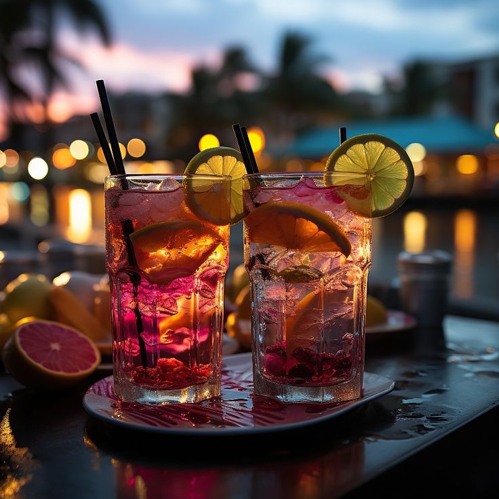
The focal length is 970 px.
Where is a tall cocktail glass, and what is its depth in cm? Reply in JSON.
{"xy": [166, 285], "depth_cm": 64.1}
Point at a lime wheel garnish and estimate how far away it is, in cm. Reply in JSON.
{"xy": [371, 174], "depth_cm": 65.3}
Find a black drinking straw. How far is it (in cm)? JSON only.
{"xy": [118, 169], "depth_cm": 65.6}
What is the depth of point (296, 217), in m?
0.61
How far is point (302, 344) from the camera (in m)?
0.63
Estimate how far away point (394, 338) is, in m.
0.84
